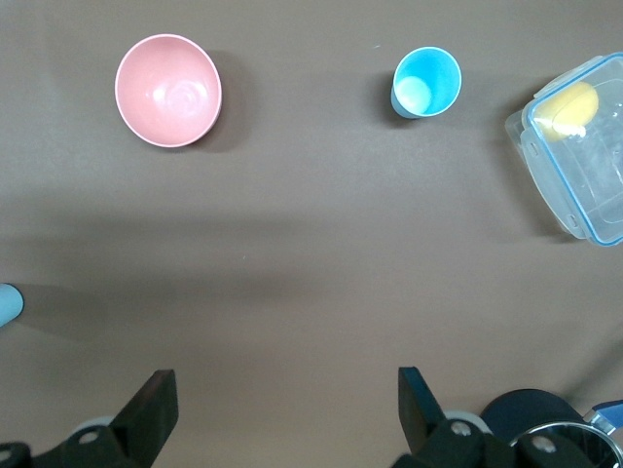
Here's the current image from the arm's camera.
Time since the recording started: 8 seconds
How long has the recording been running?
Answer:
It has been running for 8 seconds.
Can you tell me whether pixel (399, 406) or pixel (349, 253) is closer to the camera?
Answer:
Pixel (399, 406), it seems.
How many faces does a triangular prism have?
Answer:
Five faces
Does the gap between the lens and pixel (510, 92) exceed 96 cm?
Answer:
no
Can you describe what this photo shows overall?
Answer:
A plain grey-brown surface is seen from above, with a pink bowl, a blue cup and a clear plastic container holding something yellow. A light blue object is partly in view at the left edge, and a dark, shiny-rimmed item with a blue handle is at the lower right. Two black gripper fingers reach in from the bottom.
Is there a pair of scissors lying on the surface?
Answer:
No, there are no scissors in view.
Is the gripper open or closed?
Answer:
The gripper is open.
